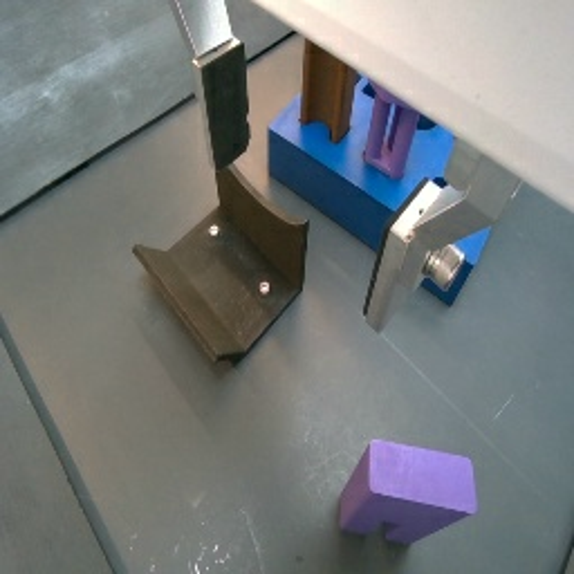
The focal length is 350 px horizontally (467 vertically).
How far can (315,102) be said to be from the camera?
0.37m

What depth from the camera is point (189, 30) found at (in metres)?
0.13

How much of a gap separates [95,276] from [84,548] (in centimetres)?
19.0

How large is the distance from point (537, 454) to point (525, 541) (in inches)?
2.13

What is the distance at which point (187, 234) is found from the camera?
14.42 inches

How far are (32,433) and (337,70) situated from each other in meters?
0.34

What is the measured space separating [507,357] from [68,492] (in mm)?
373

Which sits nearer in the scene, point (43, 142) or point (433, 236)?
point (433, 236)

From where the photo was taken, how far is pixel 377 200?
33.1 centimetres

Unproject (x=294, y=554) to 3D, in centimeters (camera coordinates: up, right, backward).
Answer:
(-14.3, 1.0, -24.7)

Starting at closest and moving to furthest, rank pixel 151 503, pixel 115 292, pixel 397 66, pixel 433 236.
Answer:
pixel 397 66 → pixel 433 236 → pixel 151 503 → pixel 115 292

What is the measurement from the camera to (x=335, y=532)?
254mm

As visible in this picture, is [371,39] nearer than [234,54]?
Yes

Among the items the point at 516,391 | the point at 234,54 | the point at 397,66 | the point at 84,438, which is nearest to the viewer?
the point at 397,66

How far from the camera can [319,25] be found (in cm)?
8.2

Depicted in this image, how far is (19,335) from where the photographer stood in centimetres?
32.0

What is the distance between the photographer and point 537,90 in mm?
56

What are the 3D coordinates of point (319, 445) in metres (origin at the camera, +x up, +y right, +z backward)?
(-0.096, 0.031, -0.281)

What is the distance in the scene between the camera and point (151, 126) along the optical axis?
0.45 m

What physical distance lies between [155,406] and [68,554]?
9.3 cm

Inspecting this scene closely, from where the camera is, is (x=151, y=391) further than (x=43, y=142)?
No

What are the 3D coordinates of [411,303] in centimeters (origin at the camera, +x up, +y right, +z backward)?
(-1.2, 12.7, -33.9)

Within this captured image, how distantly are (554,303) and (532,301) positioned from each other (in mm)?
21
